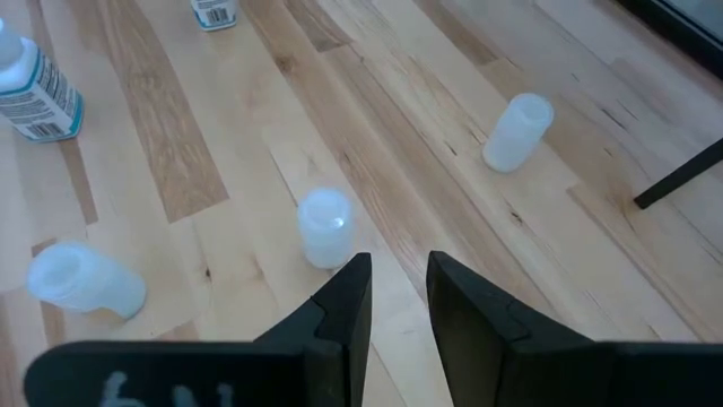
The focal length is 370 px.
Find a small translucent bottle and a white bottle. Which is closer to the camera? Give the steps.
Small translucent bottle: at (324, 214), depth ≈ 21.4 cm
White bottle: at (41, 102), depth ≈ 26.5 cm
Compare the depths: 21.4 < 26.5
Closer: small translucent bottle
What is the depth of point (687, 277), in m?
0.28
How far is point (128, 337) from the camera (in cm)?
23.3
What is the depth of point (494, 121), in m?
0.34
